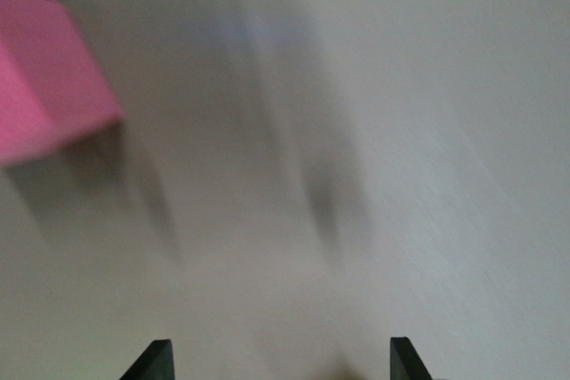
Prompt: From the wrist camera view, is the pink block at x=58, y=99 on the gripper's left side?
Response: yes

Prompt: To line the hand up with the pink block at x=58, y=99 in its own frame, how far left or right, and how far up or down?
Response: It's 95 mm to the left and 106 mm up in the gripper's frame.

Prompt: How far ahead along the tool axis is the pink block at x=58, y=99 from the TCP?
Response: 5 mm along the approach axis.

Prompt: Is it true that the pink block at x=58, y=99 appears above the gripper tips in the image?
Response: Yes.

